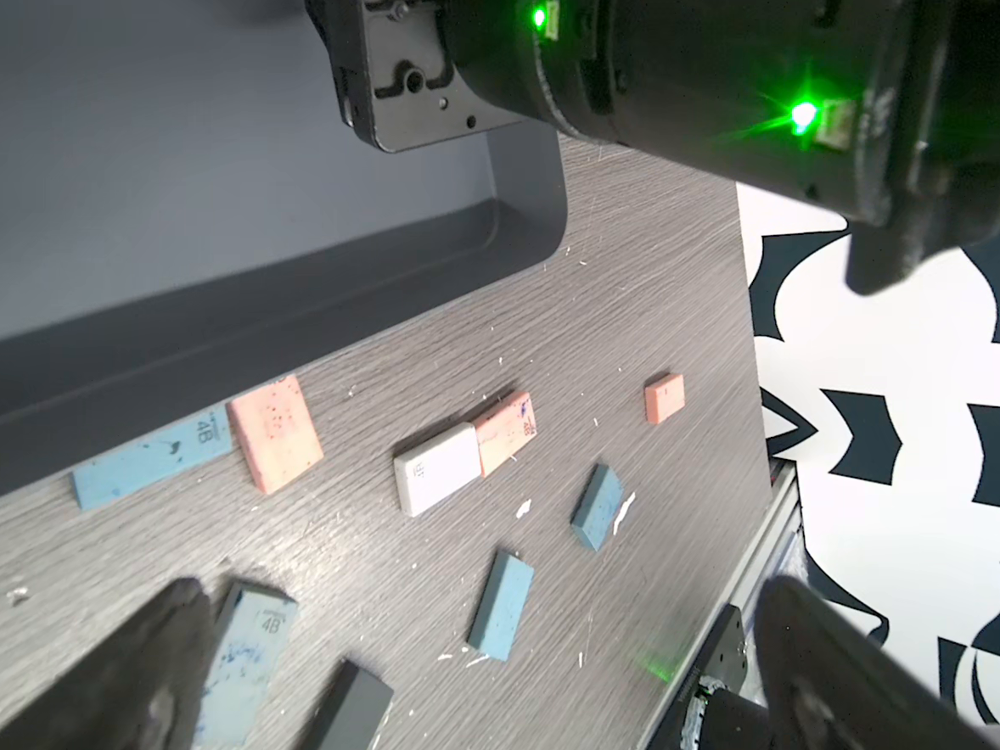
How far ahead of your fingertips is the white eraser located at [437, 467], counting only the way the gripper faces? around 13.9 cm
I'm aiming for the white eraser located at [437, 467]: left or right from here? left
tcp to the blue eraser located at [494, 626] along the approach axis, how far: around 12.5 cm
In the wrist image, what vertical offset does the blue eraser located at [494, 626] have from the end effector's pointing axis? down by 18.7 cm
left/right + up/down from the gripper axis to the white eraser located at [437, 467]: left by 1.6 cm and down by 10.0 cm
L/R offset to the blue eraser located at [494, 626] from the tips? right by 1.2 cm
